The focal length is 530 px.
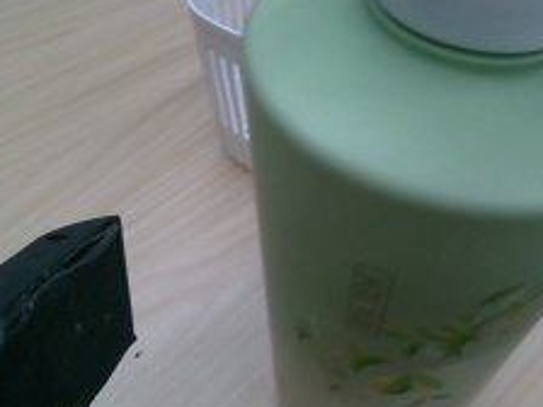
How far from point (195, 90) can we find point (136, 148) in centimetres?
6.2

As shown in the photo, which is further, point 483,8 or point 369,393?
point 369,393

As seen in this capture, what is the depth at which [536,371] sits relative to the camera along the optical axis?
0.763 feet

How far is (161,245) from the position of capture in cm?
28.9

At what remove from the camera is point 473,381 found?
0.127 m

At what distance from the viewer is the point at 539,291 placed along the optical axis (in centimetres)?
9.5

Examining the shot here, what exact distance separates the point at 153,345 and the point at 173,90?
0.183 m

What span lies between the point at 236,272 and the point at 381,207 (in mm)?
203

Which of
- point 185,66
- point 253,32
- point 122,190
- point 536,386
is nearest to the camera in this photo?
point 253,32

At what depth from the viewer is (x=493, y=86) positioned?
0.084 m

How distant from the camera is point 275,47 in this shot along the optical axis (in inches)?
3.69

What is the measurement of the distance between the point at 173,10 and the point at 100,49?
2.67 inches

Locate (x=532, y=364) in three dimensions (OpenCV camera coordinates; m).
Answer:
(0.123, 0.077, 0.235)

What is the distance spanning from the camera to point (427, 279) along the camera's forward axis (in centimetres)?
8.8

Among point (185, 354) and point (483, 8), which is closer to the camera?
point (483, 8)

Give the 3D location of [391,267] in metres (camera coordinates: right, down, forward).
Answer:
(0.021, 0.011, 0.089)

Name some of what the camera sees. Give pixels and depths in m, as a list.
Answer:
- bottle (432,245): 0.082 m

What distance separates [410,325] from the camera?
101mm
